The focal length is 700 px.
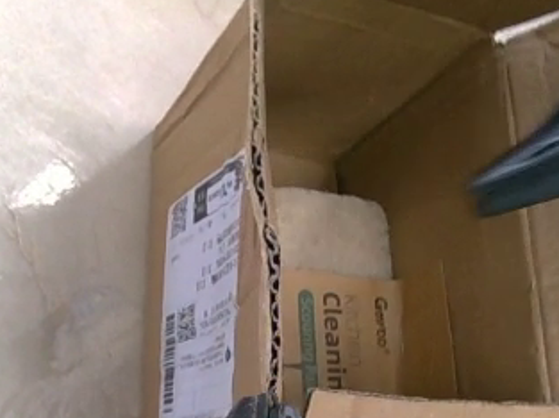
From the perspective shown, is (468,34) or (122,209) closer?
(468,34)

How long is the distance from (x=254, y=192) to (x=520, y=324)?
0.469 ft

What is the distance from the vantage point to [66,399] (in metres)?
0.296

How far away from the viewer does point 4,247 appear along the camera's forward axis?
304mm

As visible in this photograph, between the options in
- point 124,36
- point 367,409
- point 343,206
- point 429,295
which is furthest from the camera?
point 124,36

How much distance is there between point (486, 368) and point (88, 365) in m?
0.172

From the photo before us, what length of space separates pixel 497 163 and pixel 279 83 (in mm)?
143

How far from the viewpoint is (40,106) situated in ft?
1.101

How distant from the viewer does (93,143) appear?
345 millimetres

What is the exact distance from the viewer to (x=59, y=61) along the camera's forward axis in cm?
35.0

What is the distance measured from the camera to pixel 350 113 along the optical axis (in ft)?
1.126

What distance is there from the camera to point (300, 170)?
1.229ft

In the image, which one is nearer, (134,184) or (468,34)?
(468,34)

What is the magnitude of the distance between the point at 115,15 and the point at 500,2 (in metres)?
0.201

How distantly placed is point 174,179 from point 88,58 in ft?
0.332

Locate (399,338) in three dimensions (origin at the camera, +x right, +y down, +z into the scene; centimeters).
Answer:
(5.6, 6.1, 31.9)

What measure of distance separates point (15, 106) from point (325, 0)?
0.503ft

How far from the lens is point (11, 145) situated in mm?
322

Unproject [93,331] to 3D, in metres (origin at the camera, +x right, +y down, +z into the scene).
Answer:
(-0.084, 0.055, 0.313)

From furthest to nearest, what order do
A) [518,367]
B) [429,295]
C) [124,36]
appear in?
[124,36], [429,295], [518,367]

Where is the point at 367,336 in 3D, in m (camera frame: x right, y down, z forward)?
(0.040, 0.058, 0.311)

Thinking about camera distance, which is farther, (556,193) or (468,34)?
(468,34)

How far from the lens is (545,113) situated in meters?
0.266
